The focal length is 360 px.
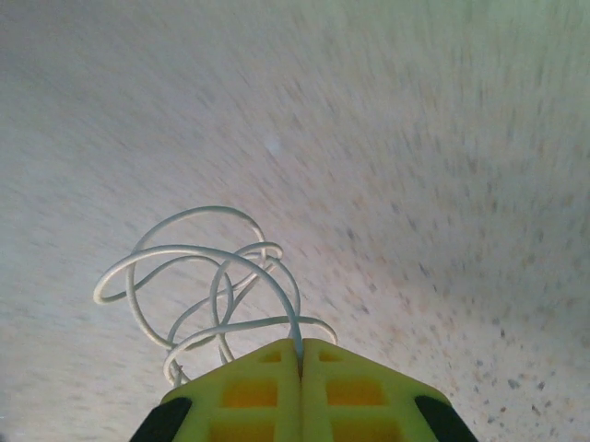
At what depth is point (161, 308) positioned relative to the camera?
22.9 cm

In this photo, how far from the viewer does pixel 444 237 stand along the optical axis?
0.563ft

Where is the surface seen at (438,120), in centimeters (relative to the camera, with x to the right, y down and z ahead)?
(7.1, -5.3, 18.1)

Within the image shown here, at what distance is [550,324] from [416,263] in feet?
0.196

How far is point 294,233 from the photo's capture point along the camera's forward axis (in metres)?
0.202

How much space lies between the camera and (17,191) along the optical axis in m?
0.305

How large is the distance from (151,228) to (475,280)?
19.6 cm

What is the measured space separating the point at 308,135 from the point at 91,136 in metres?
0.182

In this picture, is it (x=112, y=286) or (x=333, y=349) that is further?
(x=112, y=286)

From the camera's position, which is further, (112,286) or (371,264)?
(112,286)

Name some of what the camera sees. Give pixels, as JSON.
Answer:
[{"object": "curly white cable", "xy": [198, 267]}]

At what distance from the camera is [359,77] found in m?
0.200

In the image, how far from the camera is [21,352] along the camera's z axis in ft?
0.897

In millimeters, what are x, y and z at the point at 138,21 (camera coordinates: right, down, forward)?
(-122, -157, 276)

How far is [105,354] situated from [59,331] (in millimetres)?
50

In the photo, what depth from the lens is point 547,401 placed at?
14.8 cm

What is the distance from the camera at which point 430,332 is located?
0.168 meters

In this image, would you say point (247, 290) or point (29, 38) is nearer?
point (247, 290)
